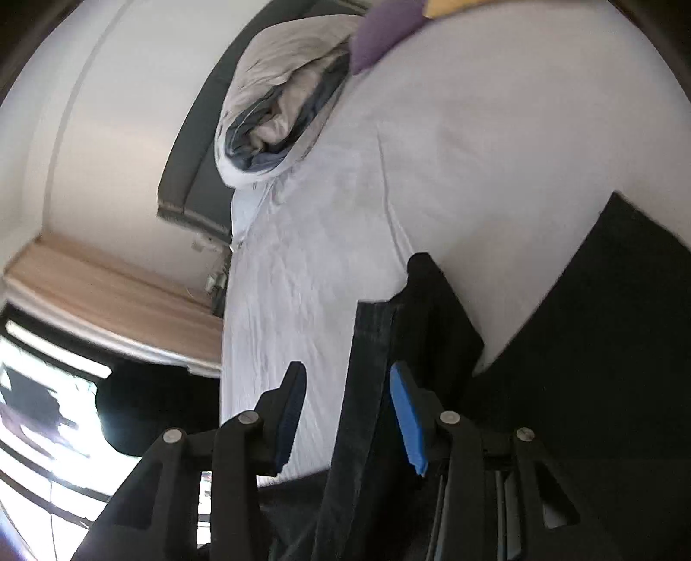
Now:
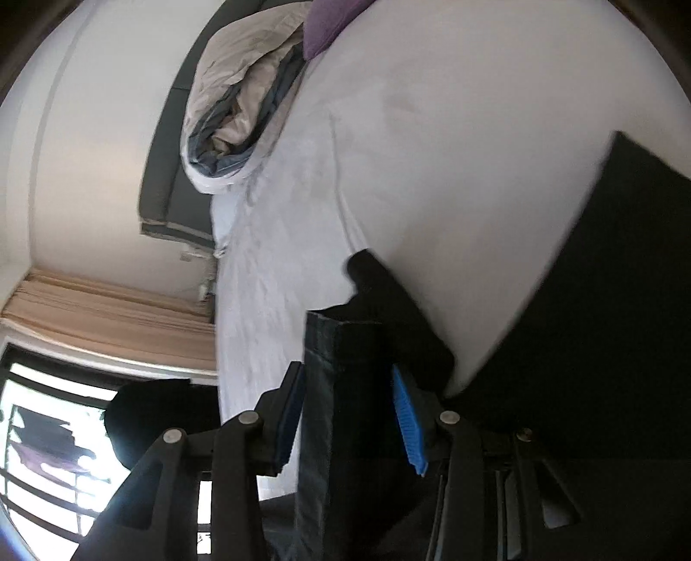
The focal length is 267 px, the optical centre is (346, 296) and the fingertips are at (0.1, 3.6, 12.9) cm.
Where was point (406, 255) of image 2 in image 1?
[453, 263]
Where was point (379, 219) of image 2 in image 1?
[428, 233]
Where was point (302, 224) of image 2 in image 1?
[344, 228]
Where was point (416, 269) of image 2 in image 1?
[460, 274]
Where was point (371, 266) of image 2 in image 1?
[429, 264]
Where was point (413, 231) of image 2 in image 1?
[460, 245]
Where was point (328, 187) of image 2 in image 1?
[376, 199]
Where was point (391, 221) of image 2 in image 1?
[439, 236]
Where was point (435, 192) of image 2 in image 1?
[480, 217]
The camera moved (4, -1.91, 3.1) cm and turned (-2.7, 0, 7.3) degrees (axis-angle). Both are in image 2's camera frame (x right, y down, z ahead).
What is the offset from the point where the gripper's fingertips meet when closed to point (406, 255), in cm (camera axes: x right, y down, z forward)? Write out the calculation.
Match in image 1: (453, 263)
Lens distortion: too large to triangulate
Estimated depth ~ 15.9 cm
Right of the camera = (x - centre x) * depth / focal length = (406 - 346) * 15.9 / 267 = 3.6 cm
Down from the camera = (y - centre y) * depth / focal length = (255 - 296) * 15.9 / 267 = -2.4 cm
From the fingertips = (right, down, depth) - fingertips = (3.6, -2.4, 15.9) - (0.1, 3.6, 12.9) = (3.5, -6.0, 3.0) cm
Would the fingertips close on that exact spot? no
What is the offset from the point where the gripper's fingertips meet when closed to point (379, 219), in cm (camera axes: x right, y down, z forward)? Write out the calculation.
Match in image 1: (428, 233)
Lens distortion: too large to triangulate
Estimated depth ~ 18.7 cm
Right of the camera ~ 2.4 cm
Down from the camera ~ -5.6 cm
From the fingertips = (right, down, depth) - fingertips = (2.4, -5.6, 18.7) - (0.1, 3.6, 12.9) = (2.3, -9.2, 5.8) cm
Would the fingertips close on that exact spot? no
